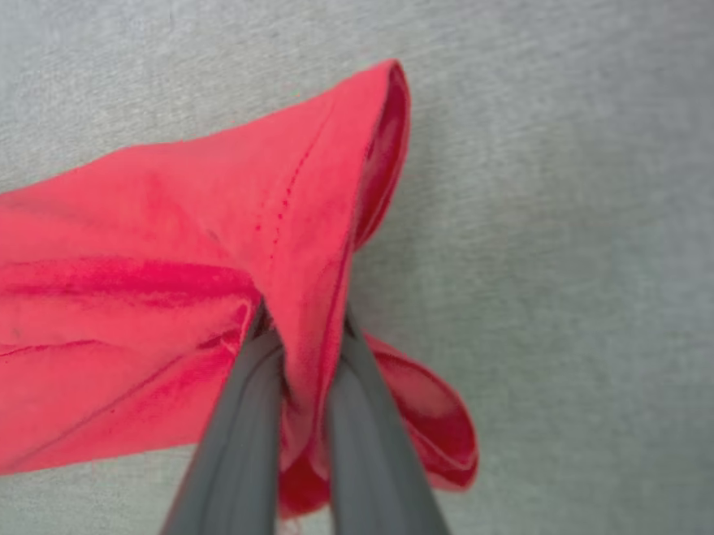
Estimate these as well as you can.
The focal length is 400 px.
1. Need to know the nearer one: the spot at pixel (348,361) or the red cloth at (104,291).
spot at pixel (348,361)
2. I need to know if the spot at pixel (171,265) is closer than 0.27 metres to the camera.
Yes.
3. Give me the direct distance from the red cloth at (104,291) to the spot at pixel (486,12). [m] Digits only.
0.182
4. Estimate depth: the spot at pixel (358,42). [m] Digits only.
0.143
